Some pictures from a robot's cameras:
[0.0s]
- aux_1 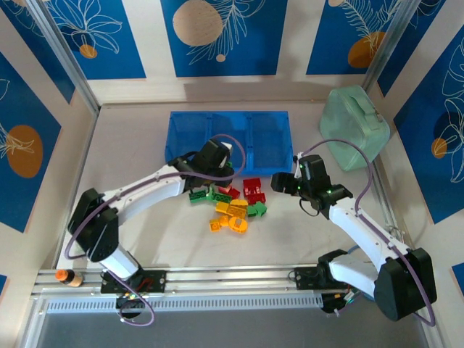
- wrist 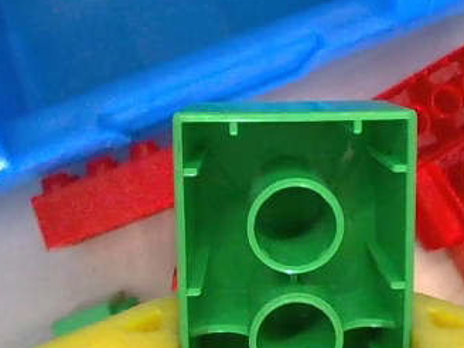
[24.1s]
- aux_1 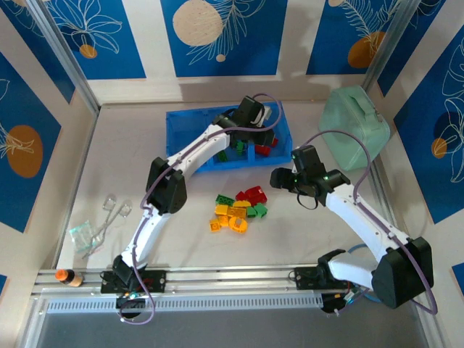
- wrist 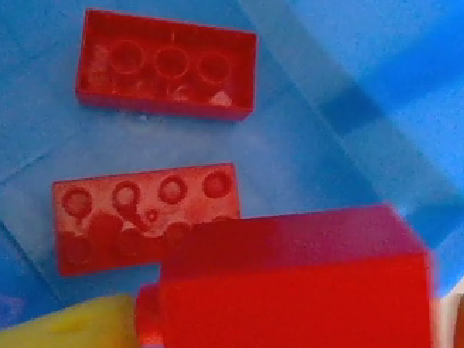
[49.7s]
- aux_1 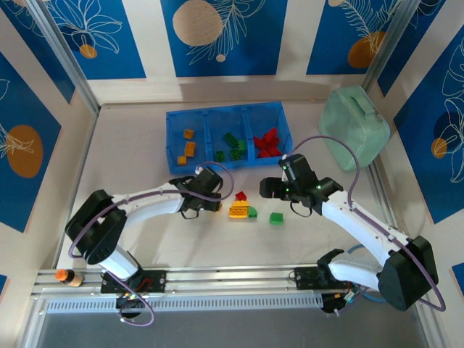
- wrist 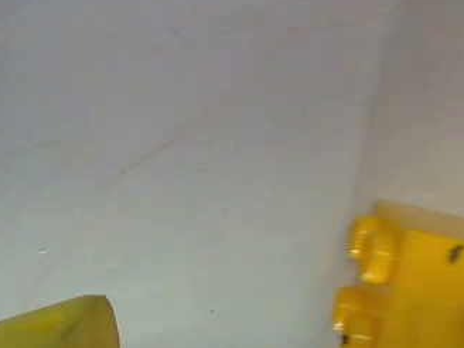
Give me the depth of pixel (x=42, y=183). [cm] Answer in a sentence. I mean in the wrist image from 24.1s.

It's roughly 21.3 cm from the lens.

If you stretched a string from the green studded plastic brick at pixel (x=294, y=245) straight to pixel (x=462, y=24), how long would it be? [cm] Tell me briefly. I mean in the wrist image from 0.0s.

Straight line: 19.0 cm.

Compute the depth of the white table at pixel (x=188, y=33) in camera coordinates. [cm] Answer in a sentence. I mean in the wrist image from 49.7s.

The white table at pixel (x=188, y=33) sits about 12.6 cm away.

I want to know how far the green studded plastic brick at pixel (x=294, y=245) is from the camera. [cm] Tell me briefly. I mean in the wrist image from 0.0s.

Roughly 8.9 cm from the viewpoint.

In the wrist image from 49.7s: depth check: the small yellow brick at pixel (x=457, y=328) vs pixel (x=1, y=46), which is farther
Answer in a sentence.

I'd go with pixel (x=1, y=46).

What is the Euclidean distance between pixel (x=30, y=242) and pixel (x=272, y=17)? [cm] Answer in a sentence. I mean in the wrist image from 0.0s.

I'd say 13.1 cm.

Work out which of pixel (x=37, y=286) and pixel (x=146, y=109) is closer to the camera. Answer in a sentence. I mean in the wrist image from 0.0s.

Pretty sure it's pixel (x=146, y=109).

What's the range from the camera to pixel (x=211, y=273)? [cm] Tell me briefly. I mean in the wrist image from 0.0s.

Somewhere near 9.3 cm.

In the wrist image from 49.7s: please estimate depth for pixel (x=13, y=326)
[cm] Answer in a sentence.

That's 8.6 cm.

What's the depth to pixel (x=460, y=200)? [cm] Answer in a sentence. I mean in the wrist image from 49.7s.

It's 12.5 cm away.

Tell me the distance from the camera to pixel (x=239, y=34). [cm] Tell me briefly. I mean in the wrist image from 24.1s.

21.1 cm from the camera.

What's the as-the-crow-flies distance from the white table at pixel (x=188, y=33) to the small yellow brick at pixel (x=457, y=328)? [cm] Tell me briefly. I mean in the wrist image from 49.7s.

Straight line: 8.3 cm.

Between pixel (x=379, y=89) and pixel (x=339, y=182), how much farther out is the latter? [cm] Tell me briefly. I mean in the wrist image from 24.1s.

4.6 cm farther.

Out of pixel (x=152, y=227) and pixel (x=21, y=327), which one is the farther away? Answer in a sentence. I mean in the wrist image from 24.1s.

Pixel (x=152, y=227) sits farther back.

